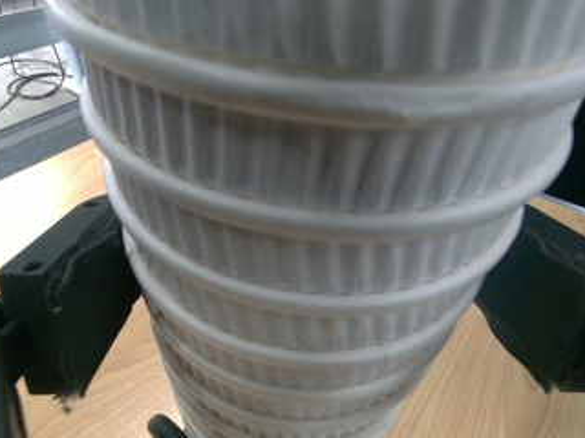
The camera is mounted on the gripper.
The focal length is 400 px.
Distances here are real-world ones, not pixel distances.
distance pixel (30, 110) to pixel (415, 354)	2117 millimeters
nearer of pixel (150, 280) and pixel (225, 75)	Pixel (225, 75)
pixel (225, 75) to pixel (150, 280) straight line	39 millimeters
